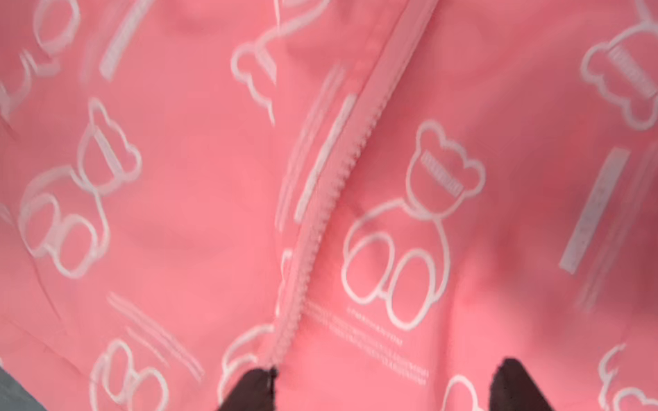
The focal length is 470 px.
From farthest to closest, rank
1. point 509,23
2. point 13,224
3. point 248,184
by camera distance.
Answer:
1. point 13,224
2. point 248,184
3. point 509,23

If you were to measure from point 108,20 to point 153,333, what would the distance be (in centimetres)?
11.6

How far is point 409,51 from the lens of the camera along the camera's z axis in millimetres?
160

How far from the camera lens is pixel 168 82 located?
0.180m

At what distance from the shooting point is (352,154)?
16.2 cm

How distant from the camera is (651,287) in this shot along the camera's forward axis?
0.147 m

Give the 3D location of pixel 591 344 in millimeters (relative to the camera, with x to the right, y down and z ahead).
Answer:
(89, 43, 155)

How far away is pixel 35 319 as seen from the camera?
0.215 metres

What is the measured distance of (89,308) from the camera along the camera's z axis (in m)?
0.207

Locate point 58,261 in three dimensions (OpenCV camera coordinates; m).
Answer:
(-0.108, 0.019, 0.206)

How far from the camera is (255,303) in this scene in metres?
0.183

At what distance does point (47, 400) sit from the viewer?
0.221m

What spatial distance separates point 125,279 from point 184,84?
0.253 ft

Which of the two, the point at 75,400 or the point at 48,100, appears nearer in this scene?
the point at 48,100

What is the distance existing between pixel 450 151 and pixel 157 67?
0.114 meters

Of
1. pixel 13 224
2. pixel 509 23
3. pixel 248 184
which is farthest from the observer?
pixel 13 224

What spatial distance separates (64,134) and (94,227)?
0.120 feet

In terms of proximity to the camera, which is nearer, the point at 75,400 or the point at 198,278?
the point at 198,278

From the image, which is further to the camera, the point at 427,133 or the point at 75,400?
the point at 75,400

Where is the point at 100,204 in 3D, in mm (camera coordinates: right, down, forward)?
(-89, -2, 197)

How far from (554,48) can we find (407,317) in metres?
0.100

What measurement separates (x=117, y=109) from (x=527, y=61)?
155mm

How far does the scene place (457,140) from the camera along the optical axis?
0.526 feet
